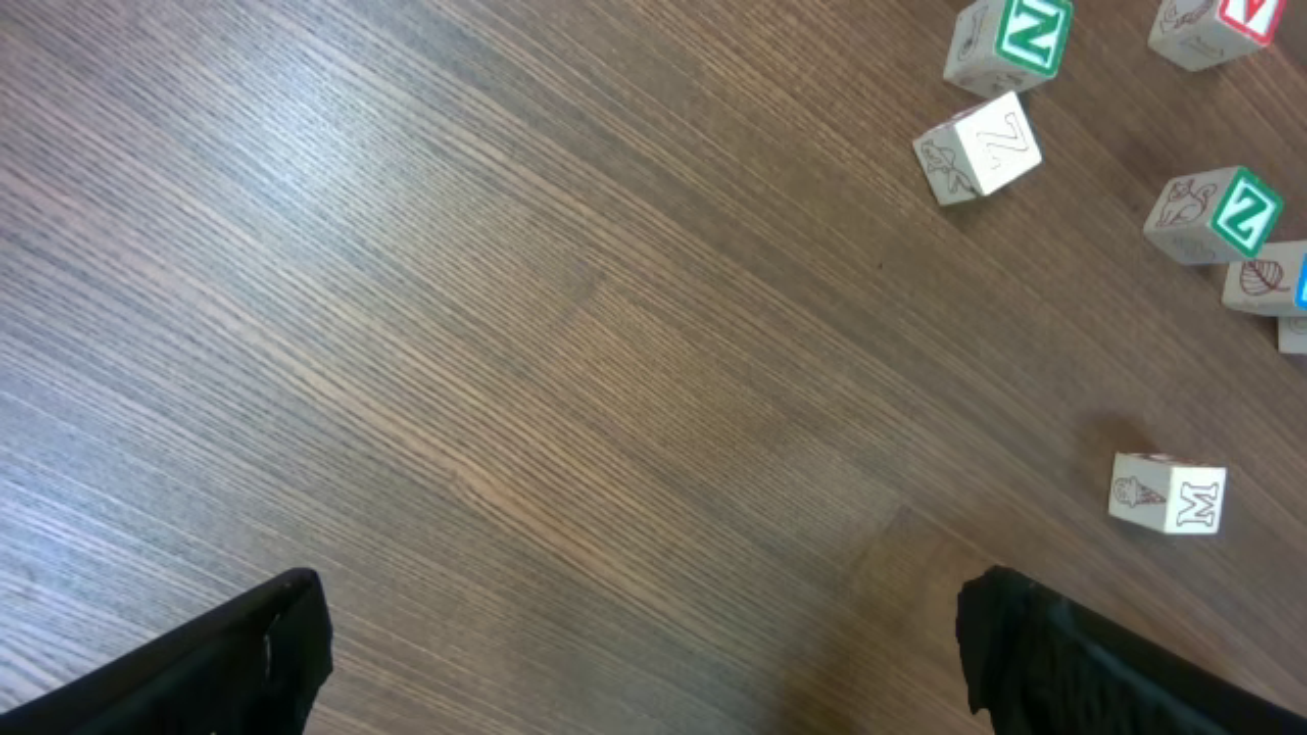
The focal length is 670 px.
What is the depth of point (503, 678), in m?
0.260
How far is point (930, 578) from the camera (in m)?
0.296
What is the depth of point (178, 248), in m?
0.224
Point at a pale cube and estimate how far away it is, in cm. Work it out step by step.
Position in the image: (1169, 491)
Edges: (1160, 532), (1172, 458)
Apparent size = sqrt((1172 - 1160)**2 + (532 - 458)**2) = 75 px
Real size ~ 3.3 cm
Depth = focal length * real size / apparent size = 670 * 3.3 / 75 = 29.5 cm
